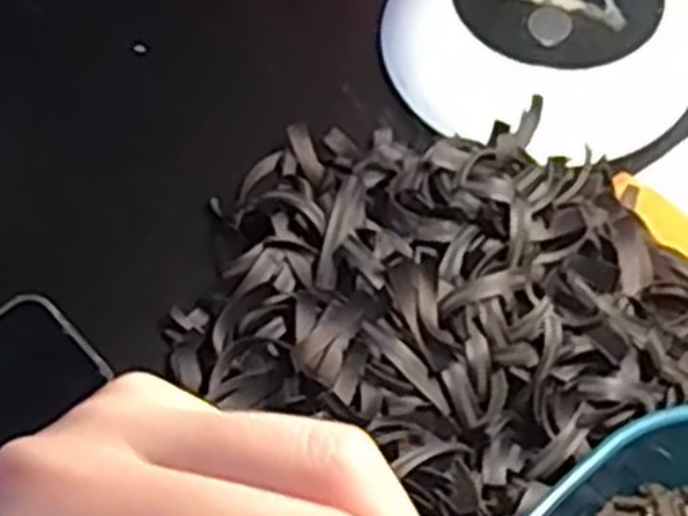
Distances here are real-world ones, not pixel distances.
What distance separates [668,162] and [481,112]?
0.10m

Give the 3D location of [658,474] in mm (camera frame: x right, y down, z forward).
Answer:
(119, 84, 391)

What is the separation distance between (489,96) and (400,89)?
0.05 metres

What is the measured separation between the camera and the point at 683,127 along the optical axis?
0.55 metres

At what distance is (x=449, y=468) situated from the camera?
1.366 ft

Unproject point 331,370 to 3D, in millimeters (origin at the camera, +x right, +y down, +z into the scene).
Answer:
(-6, 50, 435)

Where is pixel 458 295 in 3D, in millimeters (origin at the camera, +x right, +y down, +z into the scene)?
(47, 17, 428)

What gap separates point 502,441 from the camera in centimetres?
42.3

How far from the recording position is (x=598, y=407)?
421 millimetres

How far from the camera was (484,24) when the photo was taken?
1.742 ft

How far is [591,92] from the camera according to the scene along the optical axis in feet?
1.70

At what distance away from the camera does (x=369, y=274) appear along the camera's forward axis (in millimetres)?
437

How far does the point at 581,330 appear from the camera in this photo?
439 millimetres

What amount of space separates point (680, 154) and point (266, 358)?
24.3 cm

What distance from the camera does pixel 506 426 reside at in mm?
432

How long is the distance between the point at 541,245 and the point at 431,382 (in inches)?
3.28

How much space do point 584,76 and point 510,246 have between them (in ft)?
0.39

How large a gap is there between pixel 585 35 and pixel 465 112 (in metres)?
0.07
